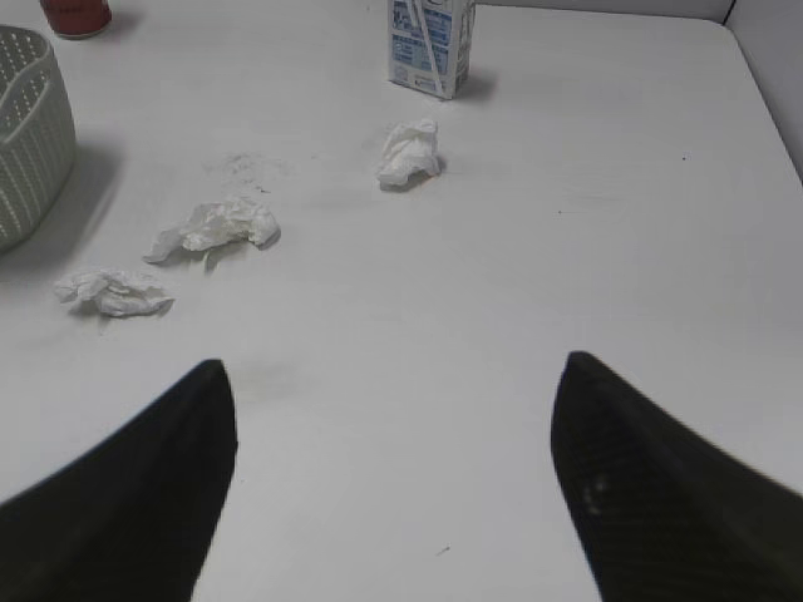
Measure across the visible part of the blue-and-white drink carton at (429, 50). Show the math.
True span ~ 6.5 cm
Opposite edges: (388, 50), (469, 50)
Span in the image = 469 - 388 = 81 px
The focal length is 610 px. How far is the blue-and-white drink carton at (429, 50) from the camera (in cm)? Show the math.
Depth = focal length * true span / span in the image = 610 * 6.5 / 81 = 49.0 cm
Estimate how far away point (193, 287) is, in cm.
38.0
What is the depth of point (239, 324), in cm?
36.3
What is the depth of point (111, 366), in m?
0.347
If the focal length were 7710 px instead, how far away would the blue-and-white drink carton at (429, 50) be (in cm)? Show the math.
Depth = focal length * true span / span in the image = 7710 * 6.5 / 81 = 618.7 cm
